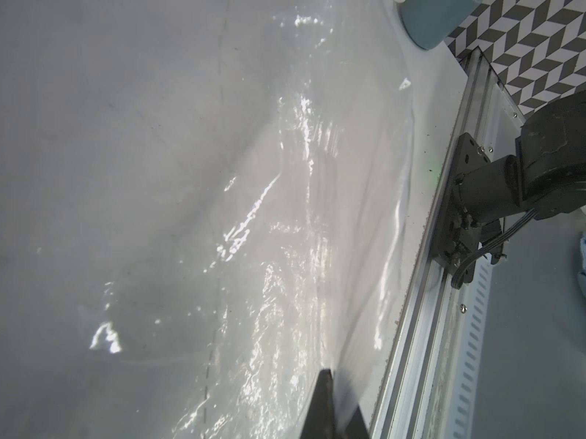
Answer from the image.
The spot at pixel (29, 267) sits 13cm from the camera.
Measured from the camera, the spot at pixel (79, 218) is 14cm away.
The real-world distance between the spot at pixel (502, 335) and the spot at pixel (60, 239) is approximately 45cm.
